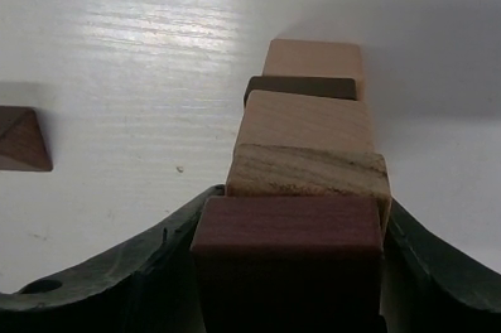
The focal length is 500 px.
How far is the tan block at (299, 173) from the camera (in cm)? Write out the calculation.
Real size ≈ 3.0 cm
Opposite edges: (234, 159), (390, 194)
Size in pixels = √((390 - 234)² + (194 - 159)²) = 160 px
Depth = focal length × real size / size in pixels = 500 × 3.0 / 160 = 9.4 cm
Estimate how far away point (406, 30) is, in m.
0.163
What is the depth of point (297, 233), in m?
0.081
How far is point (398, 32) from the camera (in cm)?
16.4
